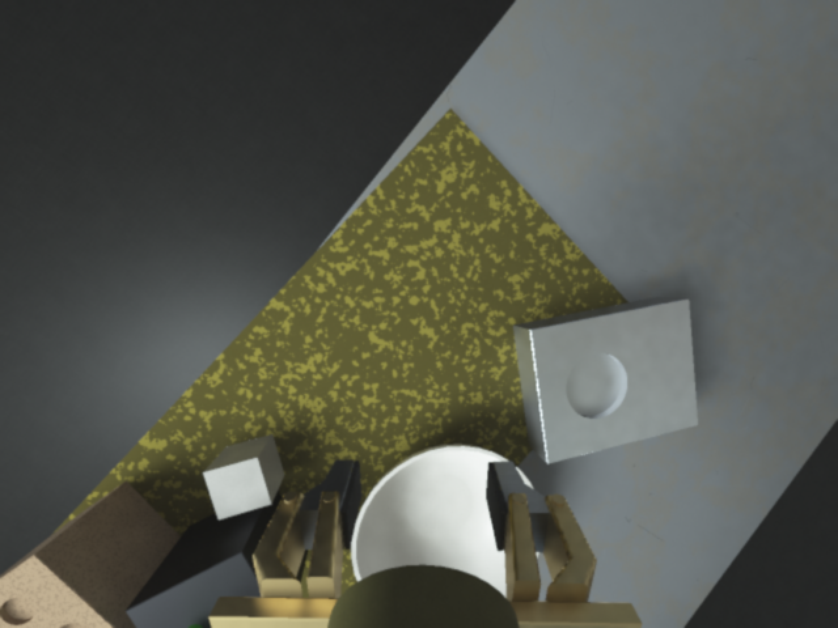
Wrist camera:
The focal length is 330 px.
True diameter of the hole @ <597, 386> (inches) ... 2.1
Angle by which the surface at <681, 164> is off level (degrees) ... 0
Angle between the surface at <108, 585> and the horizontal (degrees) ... 90
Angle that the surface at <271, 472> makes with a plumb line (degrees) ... 0
